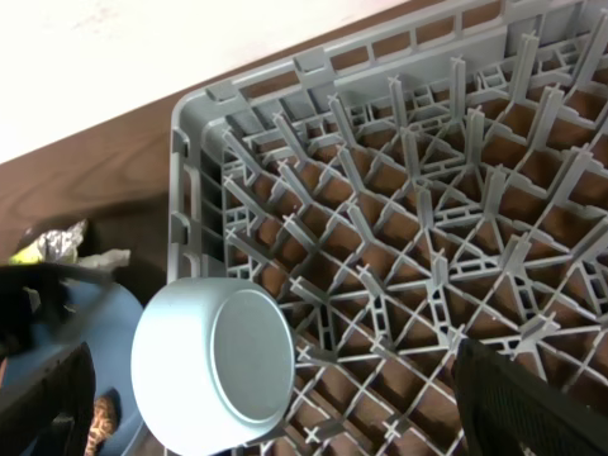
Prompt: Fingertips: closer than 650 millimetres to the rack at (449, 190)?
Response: yes

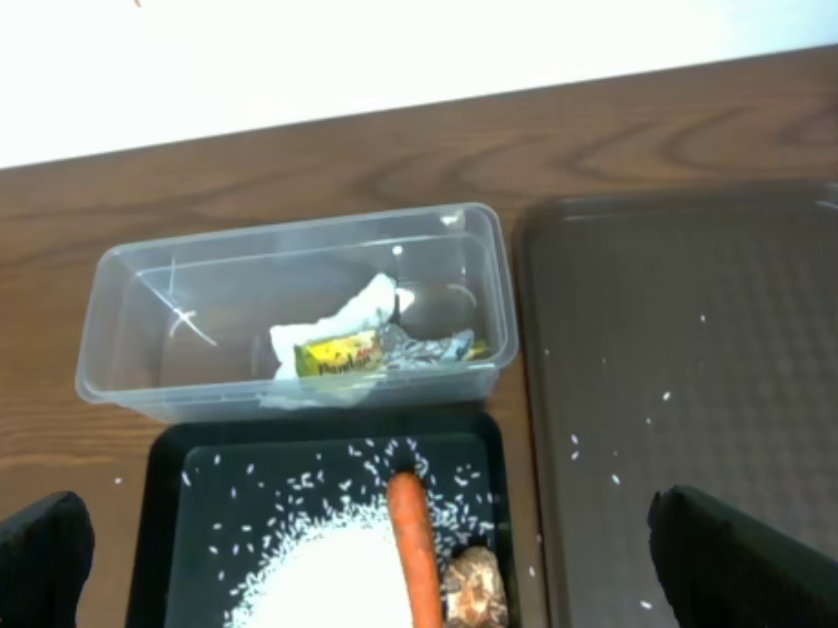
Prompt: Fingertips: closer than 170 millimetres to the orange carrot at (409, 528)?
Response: no

